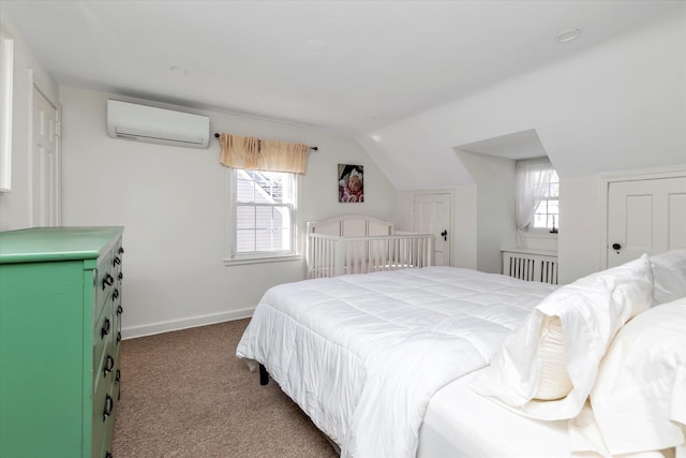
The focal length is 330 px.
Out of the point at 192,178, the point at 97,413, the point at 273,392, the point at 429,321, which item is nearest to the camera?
the point at 97,413

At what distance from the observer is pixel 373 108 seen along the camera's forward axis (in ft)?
11.3

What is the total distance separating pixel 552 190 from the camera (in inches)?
166

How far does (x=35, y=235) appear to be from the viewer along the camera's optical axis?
141 cm

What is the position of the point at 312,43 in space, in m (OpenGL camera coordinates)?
(-0.20, 1.22, -2.15)

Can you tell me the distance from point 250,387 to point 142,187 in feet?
7.38

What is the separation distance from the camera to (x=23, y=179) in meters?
2.00

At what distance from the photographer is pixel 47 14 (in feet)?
6.17

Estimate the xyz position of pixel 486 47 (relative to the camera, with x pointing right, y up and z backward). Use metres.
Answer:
(0.95, 1.20, -2.17)

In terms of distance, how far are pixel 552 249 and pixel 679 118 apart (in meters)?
2.16

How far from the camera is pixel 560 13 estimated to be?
1.81 meters

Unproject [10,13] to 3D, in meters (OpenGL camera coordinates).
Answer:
(-1.88, 1.21, -1.85)

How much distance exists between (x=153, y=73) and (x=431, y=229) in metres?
3.66

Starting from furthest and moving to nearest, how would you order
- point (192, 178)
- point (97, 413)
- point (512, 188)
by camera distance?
point (512, 188) > point (192, 178) > point (97, 413)

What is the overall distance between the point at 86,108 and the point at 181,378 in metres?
2.54

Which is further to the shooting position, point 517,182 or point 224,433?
point 517,182

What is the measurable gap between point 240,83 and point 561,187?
130 inches

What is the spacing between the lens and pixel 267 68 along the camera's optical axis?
8.24 ft

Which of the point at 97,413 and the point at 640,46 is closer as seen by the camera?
the point at 97,413

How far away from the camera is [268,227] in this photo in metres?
4.02

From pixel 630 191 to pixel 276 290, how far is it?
3151 mm

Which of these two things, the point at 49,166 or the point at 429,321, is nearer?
the point at 429,321

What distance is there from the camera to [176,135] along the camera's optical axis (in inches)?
126
